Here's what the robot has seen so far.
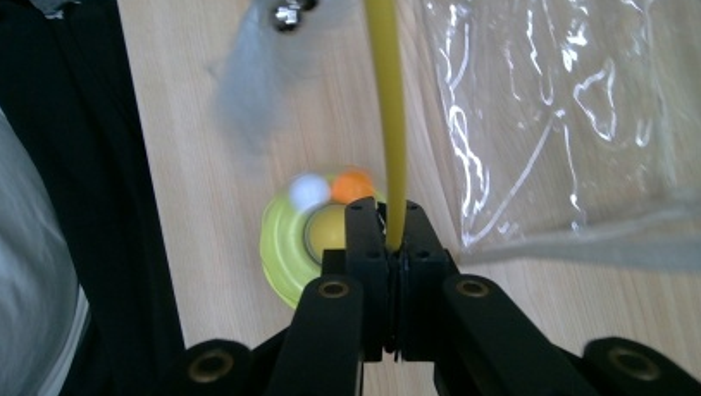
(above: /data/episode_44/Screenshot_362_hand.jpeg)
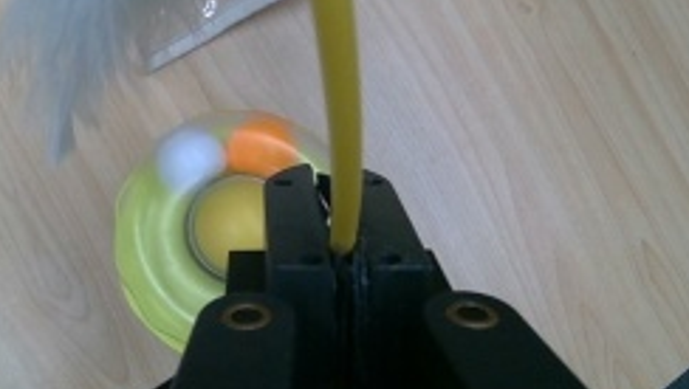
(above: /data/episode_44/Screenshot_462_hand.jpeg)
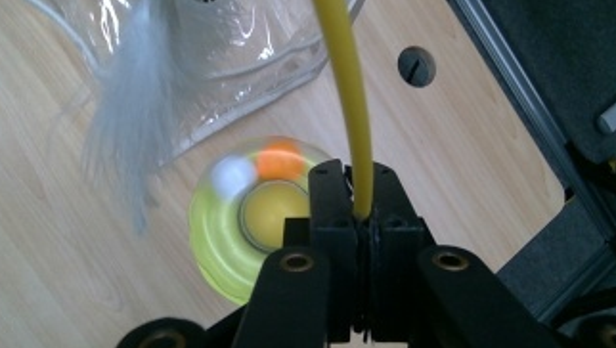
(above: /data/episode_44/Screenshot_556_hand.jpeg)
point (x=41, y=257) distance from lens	14.5 inches.
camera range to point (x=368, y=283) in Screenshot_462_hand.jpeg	3.3 inches.
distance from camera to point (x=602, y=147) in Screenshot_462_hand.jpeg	15.2 inches.
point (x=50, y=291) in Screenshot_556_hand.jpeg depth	14.5 inches.
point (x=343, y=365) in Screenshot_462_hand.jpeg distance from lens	3.4 inches.
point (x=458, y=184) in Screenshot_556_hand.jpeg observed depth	19.0 inches.
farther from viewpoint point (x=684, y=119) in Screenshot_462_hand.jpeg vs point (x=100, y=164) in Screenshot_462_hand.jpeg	Point (x=684, y=119) in Screenshot_462_hand.jpeg.
